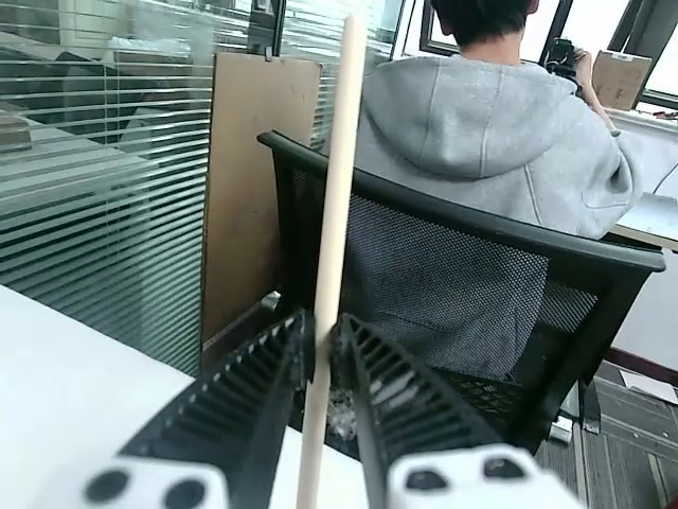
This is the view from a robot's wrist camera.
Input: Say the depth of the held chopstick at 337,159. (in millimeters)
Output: 136 millimeters
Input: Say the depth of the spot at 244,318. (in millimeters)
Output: 1373 millimeters
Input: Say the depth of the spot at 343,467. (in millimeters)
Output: 422 millimeters
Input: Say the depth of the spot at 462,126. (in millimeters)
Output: 733 millimeters
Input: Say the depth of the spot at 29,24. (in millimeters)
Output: 627 millimeters
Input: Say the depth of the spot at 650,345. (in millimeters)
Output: 1970 millimeters
